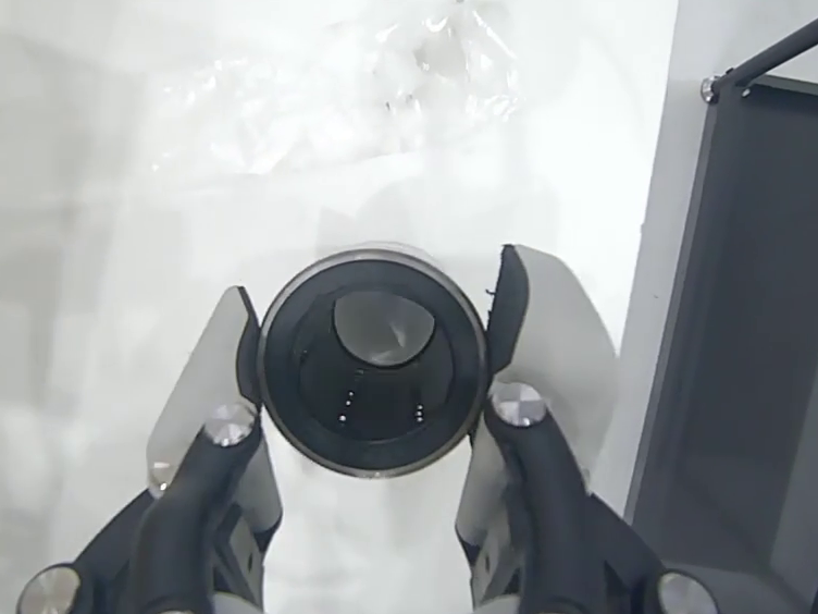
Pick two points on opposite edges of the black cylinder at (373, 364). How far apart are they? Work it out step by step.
Physical span ≈ 4.8 cm
Edges: (373, 248), (373, 477)
Span in pixels = 477 - 248 = 229 px
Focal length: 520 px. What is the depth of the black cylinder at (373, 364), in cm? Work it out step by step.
Distance from the camera = focal length * physical span / span in pixels = 520 * 4.8 / 229 = 10.9 cm
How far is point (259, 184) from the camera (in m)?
0.182
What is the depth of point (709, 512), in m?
0.744
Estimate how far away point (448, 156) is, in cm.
17.5
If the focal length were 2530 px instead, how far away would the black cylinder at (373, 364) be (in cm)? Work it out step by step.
Distance from the camera = focal length * physical span / span in pixels = 2530 * 4.8 / 229 = 53.0 cm
